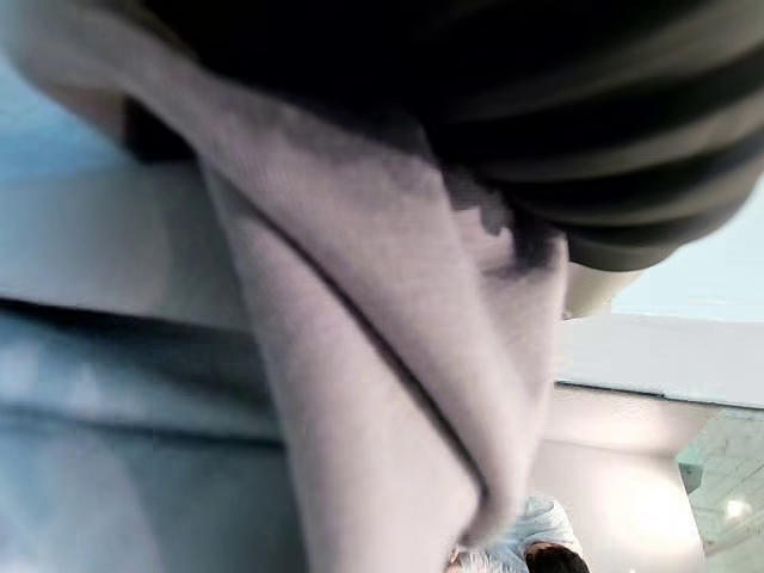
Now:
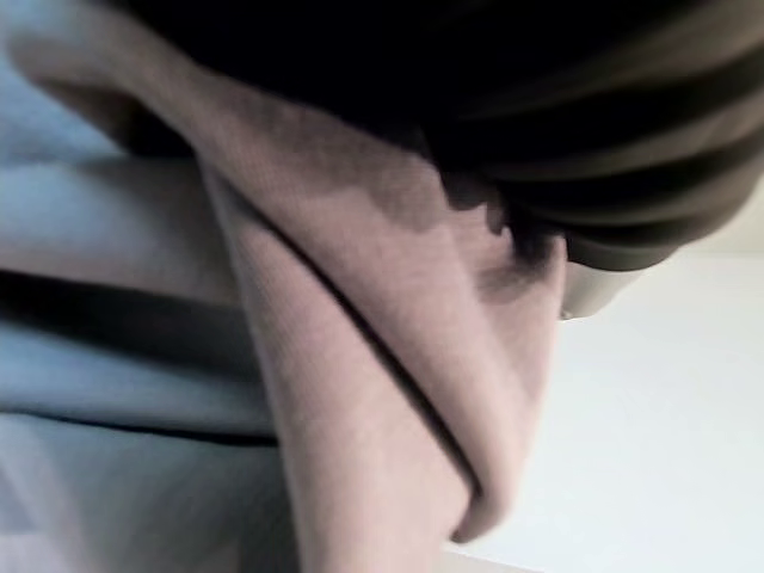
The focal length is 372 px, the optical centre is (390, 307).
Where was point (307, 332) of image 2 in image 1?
moved
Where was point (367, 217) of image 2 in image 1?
moved
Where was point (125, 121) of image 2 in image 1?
on the gripper
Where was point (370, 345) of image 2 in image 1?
moved
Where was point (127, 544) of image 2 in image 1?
out of view
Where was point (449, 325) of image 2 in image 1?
moved
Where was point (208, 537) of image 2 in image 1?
out of view
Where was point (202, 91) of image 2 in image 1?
moved
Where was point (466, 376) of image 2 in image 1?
moved
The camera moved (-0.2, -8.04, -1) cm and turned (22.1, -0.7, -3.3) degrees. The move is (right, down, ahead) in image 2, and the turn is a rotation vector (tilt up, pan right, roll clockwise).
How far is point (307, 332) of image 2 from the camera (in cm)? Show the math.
In image 1: it moved, so can't triangulate
Estimated depth ≈ 6.1 cm
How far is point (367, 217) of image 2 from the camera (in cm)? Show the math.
In image 1: it moved, so can't triangulate
Estimated depth ≈ 6.1 cm
